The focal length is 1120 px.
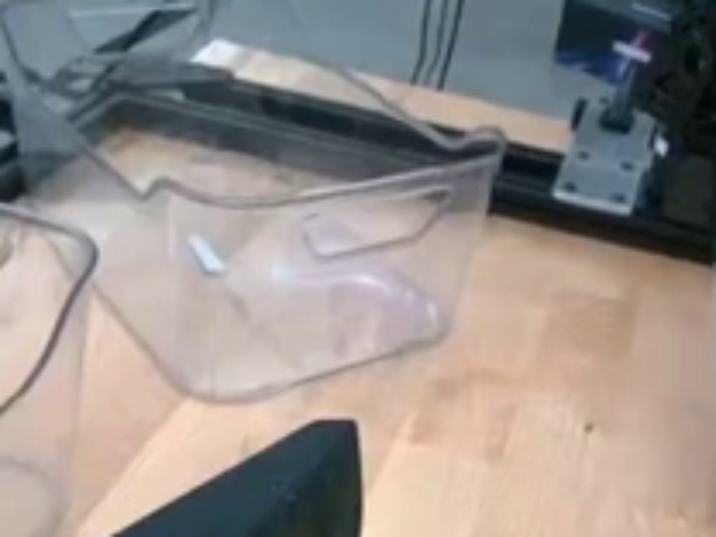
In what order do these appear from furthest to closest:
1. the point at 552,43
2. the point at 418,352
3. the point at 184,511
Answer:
the point at 552,43 > the point at 418,352 > the point at 184,511

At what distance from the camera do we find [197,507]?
0.087 meters

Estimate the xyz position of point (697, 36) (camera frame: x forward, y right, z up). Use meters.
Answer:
(0.600, 0.189, 0.130)

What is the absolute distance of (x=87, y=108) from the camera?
722mm

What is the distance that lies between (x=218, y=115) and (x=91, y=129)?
0.076m

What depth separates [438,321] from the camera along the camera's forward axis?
557 millimetres

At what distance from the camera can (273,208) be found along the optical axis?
0.457 meters

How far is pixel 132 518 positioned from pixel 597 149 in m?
0.415

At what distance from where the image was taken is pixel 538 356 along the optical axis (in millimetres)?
558

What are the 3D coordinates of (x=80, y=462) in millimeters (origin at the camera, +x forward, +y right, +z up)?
(470, -107, -77)

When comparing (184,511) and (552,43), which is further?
(552,43)

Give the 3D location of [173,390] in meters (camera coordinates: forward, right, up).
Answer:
(0.515, -0.078, -0.054)

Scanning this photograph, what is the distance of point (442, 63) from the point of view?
1.267 meters

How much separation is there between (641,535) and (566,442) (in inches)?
2.47

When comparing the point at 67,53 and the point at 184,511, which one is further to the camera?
the point at 67,53

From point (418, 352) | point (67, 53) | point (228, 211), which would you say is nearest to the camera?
point (228, 211)

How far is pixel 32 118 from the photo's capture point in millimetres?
601

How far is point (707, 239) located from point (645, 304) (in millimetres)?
76

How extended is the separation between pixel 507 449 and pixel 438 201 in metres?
0.115

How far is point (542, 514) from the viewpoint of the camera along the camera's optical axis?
460 millimetres

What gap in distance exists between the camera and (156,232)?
0.482 m

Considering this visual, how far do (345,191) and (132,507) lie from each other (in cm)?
14.9
